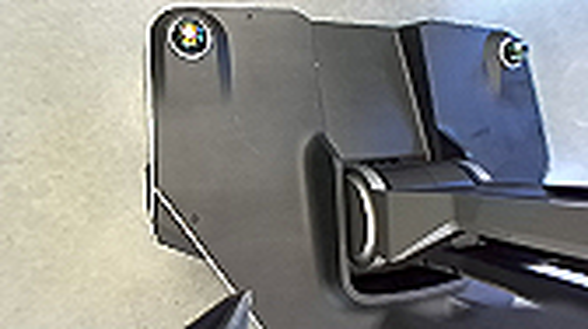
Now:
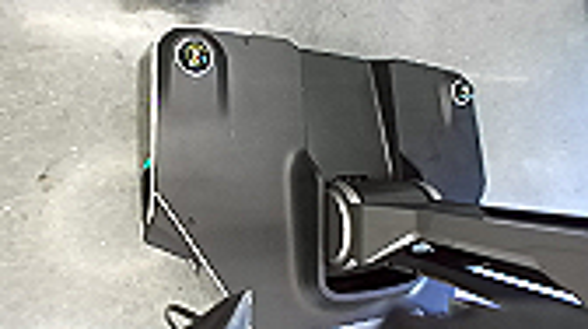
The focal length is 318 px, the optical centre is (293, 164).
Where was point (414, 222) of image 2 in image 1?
[452, 210]
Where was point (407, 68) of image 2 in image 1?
[442, 30]
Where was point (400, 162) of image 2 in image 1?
[438, 140]
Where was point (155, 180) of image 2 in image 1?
[155, 175]
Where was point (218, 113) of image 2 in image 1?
[220, 98]
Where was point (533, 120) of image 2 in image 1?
out of view
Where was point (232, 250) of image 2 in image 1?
[242, 248]
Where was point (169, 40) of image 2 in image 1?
[162, 22]
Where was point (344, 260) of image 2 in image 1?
[370, 257]
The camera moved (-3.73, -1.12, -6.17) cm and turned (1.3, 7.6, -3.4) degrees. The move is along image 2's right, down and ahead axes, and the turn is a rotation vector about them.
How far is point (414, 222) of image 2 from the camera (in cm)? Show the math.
Match in image 1: (452, 210)
Lens distortion: small
With the camera's turn undone = (452, 210) rotated by (-1.3, -7.6, 3.4) degrees = (400, 222)
Parallax in x = 400 − 414 = -14 px
Pixels from centre = 400 − 293 = 107 px
Depth = (focal length × move right − pixels from centre × move ahead) ÷ parallax = (318 × (-3.73) − 107 × (-6.17)) ÷ (-14) = (-1186.14 − (-660.19)) ÷ (-14) = -525.95 ÷ (-14) = 37.6 cm
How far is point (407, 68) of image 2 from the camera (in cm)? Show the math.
Match in image 1: (442, 30)
Lens distortion: small
With the camera's turn undone = (442, 30) rotated by (-1.3, -7.6, 3.4) degrees = (399, 52)
Parallax in y = 52 − 68 = -16 px
Pixels from centre = 52 − 164 = -112 px
Depth = (focal length × move down − pixels from centre × move ahead) ÷ parallax = (318 × (-1.12) − (-112) × (-6.17)) ÷ (-16) = (-356.16 − 691.04) ÷ (-16) = -1047.2 ÷ (-16) = 65.5 cm
